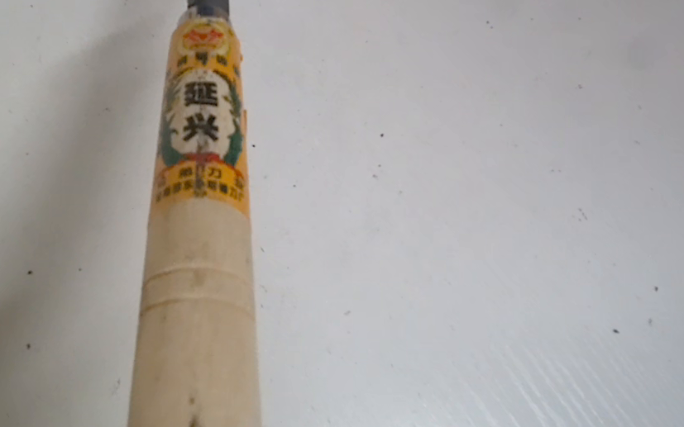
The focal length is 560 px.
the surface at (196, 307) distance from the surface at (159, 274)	1.0 centimeters.
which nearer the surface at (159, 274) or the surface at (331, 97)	The surface at (159, 274).
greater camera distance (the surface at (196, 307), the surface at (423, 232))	The surface at (423, 232).
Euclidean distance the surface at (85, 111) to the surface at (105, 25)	3.6 centimeters.
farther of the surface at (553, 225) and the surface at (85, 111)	The surface at (553, 225).
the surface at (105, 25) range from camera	19.4 centimeters.
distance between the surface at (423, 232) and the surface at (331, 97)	6.0 centimeters.
